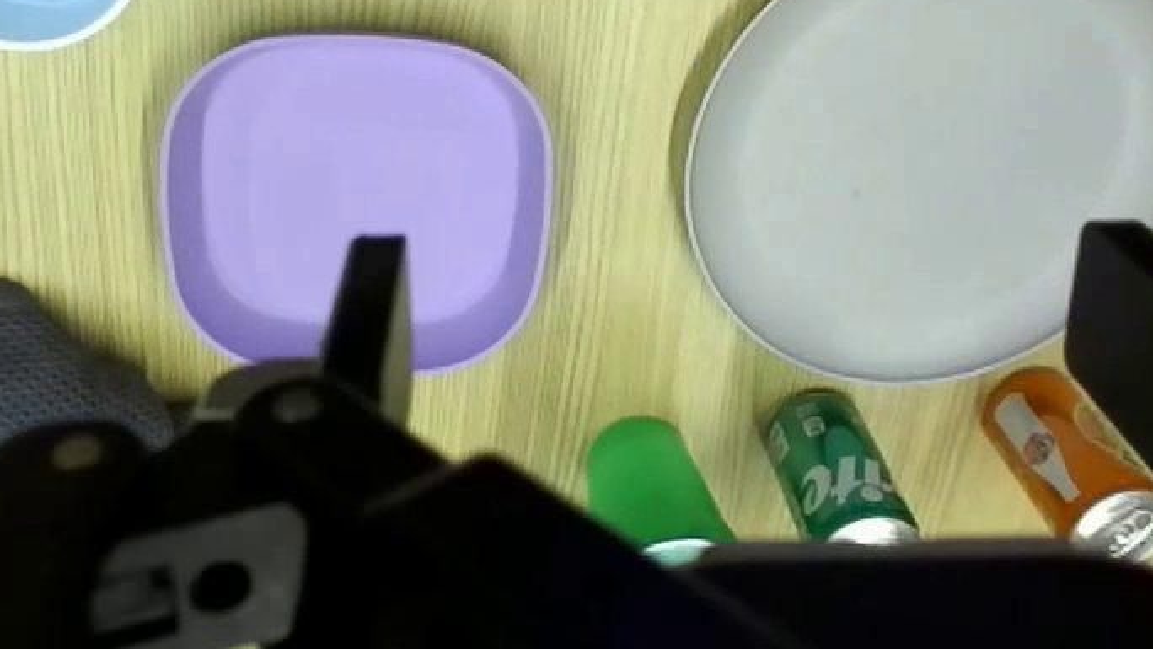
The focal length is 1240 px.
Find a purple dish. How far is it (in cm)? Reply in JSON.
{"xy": [358, 171], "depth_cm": 60.8}
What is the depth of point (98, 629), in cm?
9.6
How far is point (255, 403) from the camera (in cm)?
11.6
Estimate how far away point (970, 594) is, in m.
0.094
